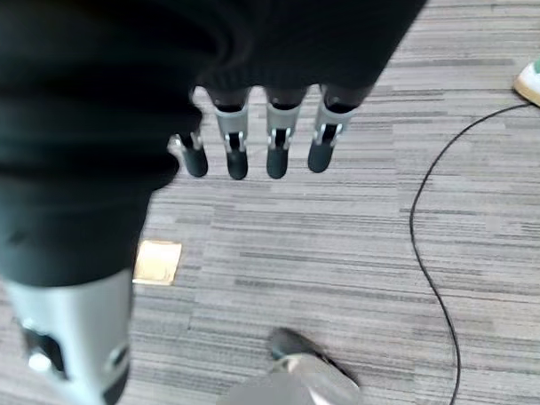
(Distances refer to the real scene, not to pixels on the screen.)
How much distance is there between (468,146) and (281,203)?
1.526 feet

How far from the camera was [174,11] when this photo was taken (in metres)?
0.055

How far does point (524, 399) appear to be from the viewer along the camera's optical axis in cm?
47.8

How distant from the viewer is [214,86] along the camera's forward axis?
0.318 feet

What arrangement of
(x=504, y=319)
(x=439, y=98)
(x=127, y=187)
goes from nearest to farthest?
1. (x=127, y=187)
2. (x=504, y=319)
3. (x=439, y=98)

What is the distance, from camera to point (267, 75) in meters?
0.084

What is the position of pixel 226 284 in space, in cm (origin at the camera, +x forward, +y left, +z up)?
(61.0, 9.8, -18.3)

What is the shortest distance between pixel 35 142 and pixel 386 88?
0.890m

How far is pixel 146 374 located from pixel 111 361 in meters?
0.600

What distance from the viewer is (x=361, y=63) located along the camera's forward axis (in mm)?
83

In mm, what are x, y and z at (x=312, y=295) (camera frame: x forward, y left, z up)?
(583, -88, -195)

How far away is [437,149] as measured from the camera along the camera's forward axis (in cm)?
69.7

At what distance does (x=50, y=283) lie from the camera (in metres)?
0.061

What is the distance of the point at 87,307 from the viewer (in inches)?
2.57

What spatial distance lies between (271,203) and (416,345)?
412mm

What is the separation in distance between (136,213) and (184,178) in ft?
2.336

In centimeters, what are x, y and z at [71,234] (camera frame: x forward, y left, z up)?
(6.0, 4.3, -0.7)

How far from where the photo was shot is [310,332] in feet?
1.818

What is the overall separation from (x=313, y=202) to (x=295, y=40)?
60.7cm

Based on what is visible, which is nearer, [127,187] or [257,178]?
[127,187]

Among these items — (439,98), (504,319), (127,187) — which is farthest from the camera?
(439,98)

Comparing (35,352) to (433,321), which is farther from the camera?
(433,321)

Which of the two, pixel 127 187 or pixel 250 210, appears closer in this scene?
pixel 127 187
